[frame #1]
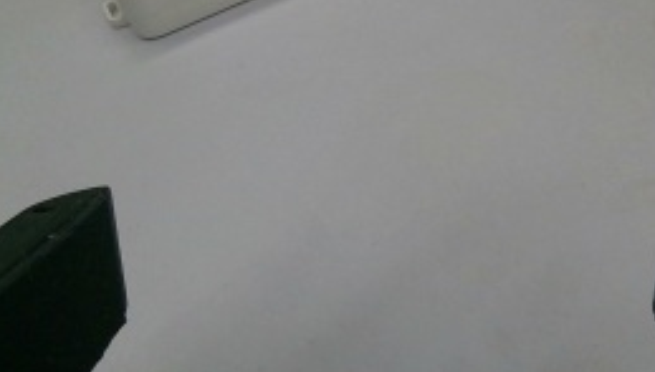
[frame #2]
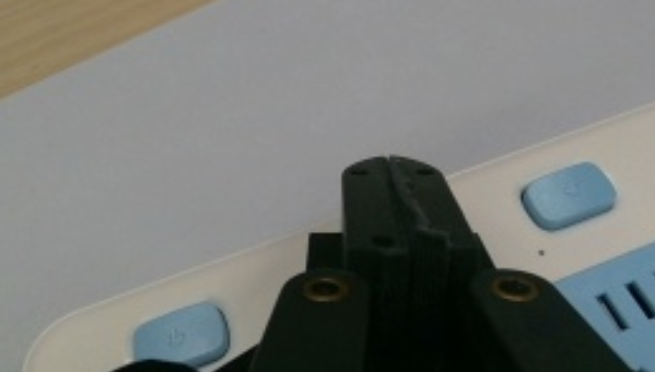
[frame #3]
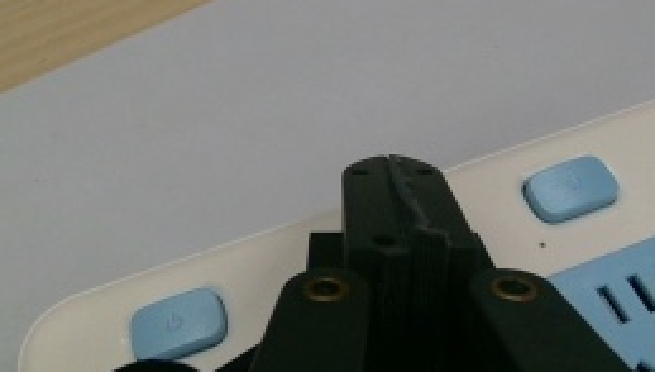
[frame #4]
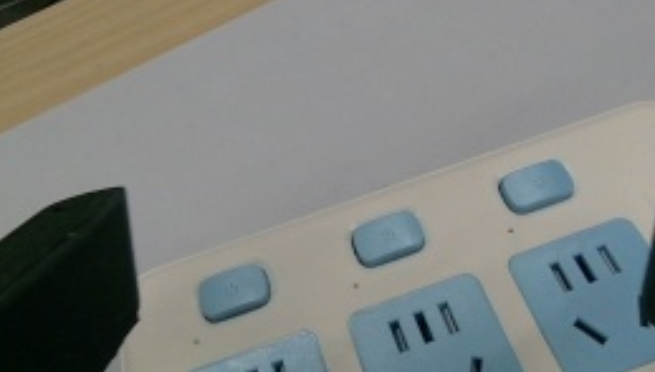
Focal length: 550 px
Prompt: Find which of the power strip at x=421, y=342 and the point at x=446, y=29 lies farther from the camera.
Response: the point at x=446, y=29

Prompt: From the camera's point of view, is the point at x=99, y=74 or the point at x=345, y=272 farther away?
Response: the point at x=99, y=74

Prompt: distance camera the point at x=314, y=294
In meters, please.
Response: 0.138 m

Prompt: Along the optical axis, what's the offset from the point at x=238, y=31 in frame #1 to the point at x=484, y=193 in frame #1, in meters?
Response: -0.083 m

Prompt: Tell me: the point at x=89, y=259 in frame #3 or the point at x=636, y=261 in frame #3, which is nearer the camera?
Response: the point at x=636, y=261 in frame #3

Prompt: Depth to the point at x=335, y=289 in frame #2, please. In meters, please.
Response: 0.071 m

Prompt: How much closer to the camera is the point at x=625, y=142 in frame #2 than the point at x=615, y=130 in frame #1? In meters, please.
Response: 0.081 m

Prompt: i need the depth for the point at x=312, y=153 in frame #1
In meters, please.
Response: 0.218 m

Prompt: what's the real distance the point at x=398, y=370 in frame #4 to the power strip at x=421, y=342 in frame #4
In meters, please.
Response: 0.008 m

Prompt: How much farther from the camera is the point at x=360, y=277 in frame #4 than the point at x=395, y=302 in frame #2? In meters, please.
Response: 0.061 m

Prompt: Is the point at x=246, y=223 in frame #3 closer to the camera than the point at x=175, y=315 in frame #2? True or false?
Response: false

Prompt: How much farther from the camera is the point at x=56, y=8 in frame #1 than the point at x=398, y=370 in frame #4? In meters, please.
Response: 0.193 m

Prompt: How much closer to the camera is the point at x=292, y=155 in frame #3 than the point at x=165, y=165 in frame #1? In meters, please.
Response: 0.063 m

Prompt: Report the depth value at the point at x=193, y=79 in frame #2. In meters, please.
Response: 0.188 m

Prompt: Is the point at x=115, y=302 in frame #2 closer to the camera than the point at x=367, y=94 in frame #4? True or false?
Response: true

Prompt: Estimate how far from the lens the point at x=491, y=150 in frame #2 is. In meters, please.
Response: 0.157 m

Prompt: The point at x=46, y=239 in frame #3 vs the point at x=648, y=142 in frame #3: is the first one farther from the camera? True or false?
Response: true

